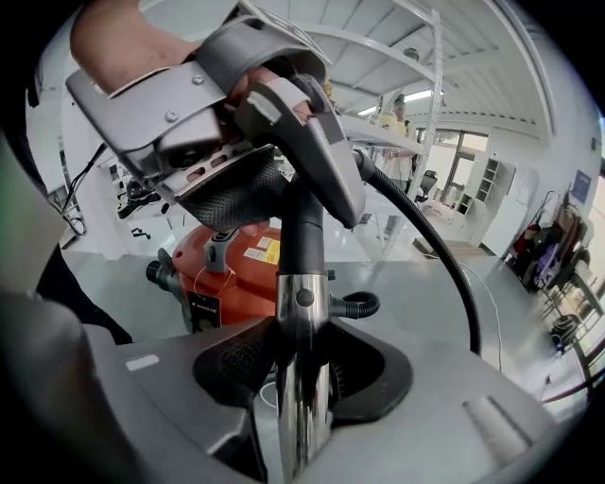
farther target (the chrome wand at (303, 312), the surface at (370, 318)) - the surface at (370, 318)
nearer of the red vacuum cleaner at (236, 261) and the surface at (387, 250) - the red vacuum cleaner at (236, 261)
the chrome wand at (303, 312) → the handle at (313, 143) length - 10.0 centimeters
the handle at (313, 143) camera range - 7.9 centimeters
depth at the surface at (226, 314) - 17.2 centimeters
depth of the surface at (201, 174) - 9.6 centimeters
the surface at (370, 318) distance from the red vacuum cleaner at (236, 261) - 63.4 centimeters
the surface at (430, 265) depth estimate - 90.8 centimeters
